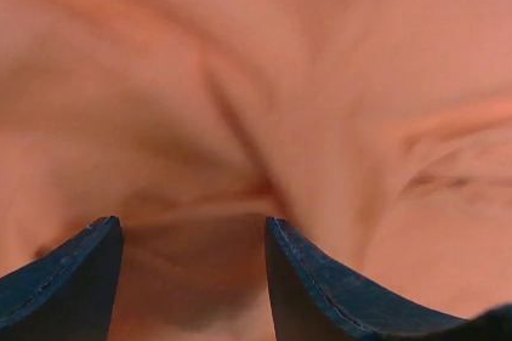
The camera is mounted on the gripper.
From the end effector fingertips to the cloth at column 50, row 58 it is 7 centimeters.
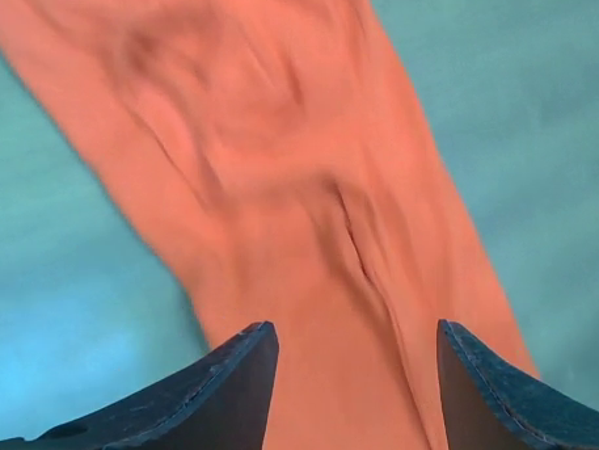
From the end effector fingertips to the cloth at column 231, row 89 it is 23 centimeters.
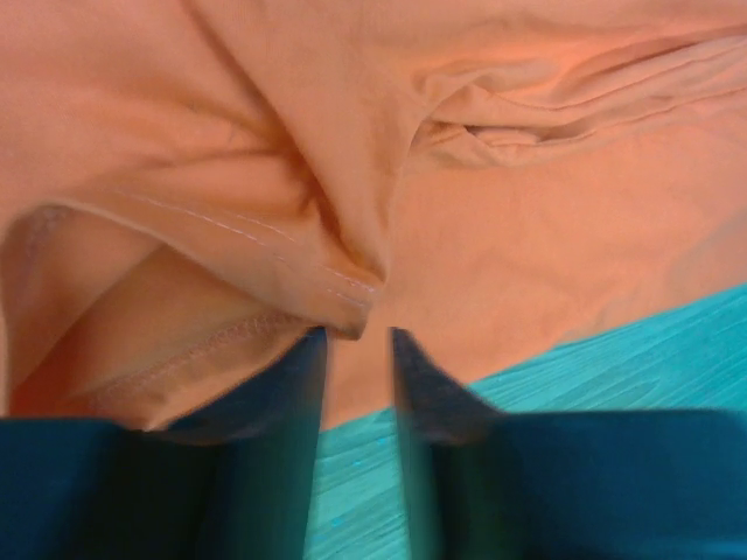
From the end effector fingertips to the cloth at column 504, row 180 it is 9 centimeters.
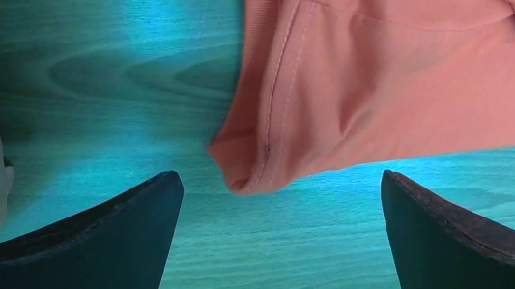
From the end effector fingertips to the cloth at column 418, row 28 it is 10 centimeters.
